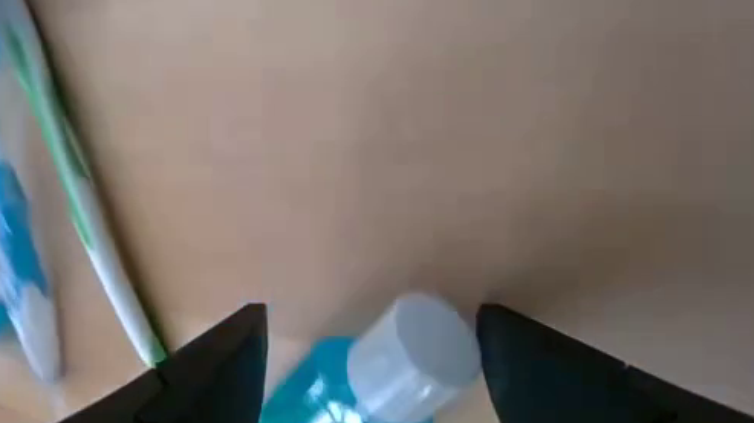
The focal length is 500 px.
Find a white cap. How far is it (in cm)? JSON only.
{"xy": [415, 356], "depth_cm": 9.6}
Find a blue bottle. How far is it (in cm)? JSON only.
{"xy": [346, 417], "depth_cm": 10.8}
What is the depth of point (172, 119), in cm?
12.0
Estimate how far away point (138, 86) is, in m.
0.12
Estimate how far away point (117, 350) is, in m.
0.18
